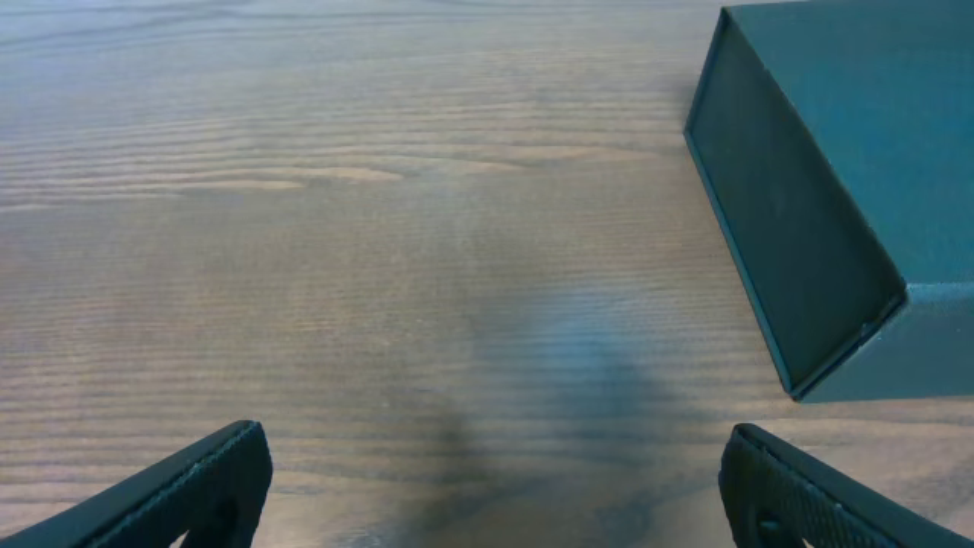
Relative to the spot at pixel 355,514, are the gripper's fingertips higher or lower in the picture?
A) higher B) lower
A)
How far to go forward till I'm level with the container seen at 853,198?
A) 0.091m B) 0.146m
A)
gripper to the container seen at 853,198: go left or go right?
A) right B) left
A)
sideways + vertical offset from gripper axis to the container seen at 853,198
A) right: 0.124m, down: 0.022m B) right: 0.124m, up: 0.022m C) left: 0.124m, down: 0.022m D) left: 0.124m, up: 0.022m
B)
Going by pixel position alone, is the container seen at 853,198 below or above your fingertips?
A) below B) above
B)
